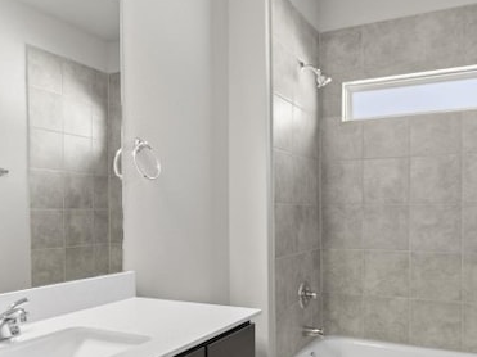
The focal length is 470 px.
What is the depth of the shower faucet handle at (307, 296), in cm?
290.6
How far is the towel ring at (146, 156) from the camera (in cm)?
196.7
